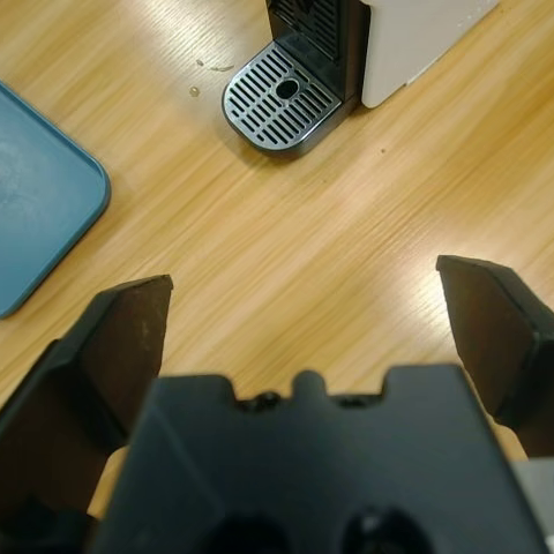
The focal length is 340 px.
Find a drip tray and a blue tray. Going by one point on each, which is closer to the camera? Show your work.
Drip tray: pixel (277, 104), depth ≈ 27.8 cm
Blue tray: pixel (17, 193), depth ≈ 30.7 cm
Depths: 27.8 < 30.7
Closer to the camera: drip tray
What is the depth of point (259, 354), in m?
0.275
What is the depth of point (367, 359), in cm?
26.8
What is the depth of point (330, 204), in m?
0.288
